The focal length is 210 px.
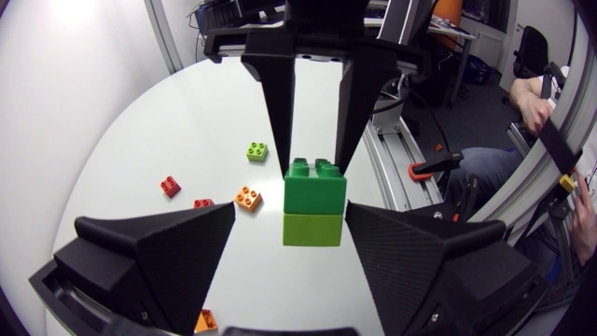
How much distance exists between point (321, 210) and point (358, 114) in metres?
0.06

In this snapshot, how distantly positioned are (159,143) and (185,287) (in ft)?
1.73

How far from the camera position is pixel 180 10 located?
3.530ft

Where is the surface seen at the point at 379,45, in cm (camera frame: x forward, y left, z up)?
(11.5, -5.8, 6.9)

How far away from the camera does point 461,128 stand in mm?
1313

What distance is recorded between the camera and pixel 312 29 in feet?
0.37

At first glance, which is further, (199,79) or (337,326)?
(199,79)

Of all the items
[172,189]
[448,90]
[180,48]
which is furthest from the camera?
[448,90]

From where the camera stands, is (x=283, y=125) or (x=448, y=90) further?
(x=448, y=90)

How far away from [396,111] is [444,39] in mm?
1680

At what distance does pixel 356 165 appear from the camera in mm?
365

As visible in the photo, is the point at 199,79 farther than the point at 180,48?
No

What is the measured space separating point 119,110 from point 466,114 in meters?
2.50

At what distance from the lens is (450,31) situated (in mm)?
1000

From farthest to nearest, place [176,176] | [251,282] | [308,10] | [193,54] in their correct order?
1. [193,54]
2. [176,176]
3. [251,282]
4. [308,10]

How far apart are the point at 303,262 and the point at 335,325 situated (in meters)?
0.10

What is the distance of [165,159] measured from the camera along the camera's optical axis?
1.436 ft

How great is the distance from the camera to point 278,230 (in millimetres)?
303

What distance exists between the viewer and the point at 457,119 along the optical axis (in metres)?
1.39

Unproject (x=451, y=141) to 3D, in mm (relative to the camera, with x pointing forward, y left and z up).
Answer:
(1245, -1228, 78)

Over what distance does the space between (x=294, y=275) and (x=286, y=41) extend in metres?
0.27

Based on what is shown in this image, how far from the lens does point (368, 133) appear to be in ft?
1.20

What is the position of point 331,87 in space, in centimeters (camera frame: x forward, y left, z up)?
(54.4, -11.6, 17.3)
